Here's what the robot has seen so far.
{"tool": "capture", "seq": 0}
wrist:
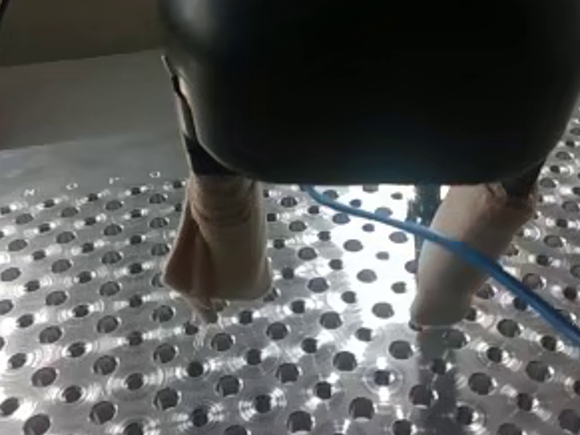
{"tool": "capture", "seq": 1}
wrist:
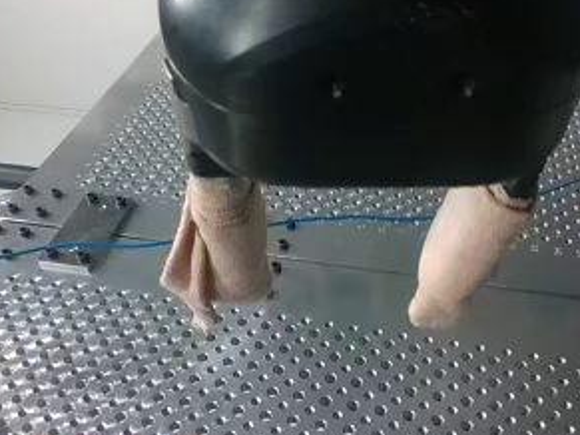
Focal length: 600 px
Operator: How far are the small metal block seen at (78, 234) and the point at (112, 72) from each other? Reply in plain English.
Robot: Close to 1.41 m.
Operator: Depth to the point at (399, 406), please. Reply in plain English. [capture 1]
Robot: Approximately 0.43 m.
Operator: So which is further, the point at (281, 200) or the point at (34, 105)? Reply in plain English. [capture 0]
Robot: It's the point at (34, 105).
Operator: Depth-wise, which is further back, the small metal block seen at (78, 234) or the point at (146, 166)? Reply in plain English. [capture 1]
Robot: The point at (146, 166) lies farther out.
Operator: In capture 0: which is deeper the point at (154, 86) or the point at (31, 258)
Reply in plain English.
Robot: The point at (154, 86) is further away.
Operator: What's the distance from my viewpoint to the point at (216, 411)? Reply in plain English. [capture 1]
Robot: 0.43 m or so.
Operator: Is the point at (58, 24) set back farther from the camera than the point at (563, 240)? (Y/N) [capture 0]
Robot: Y
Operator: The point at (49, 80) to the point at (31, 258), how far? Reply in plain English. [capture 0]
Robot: That's roughly 2.12 m.
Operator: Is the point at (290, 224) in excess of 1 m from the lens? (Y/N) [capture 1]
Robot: N
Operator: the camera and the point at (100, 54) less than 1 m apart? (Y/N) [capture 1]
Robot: N
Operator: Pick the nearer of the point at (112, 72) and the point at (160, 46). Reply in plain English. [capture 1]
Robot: Going with the point at (160, 46).
